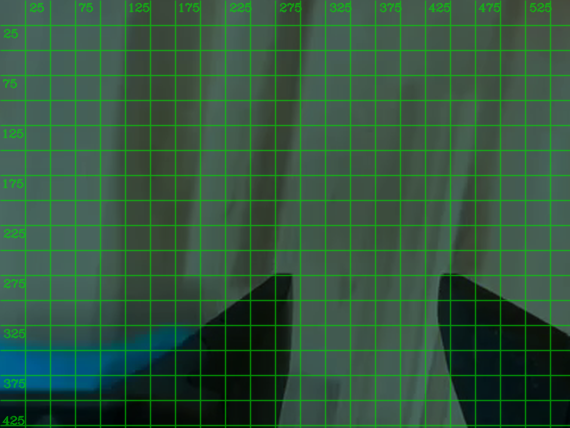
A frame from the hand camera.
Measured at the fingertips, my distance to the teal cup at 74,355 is 0.17 m.
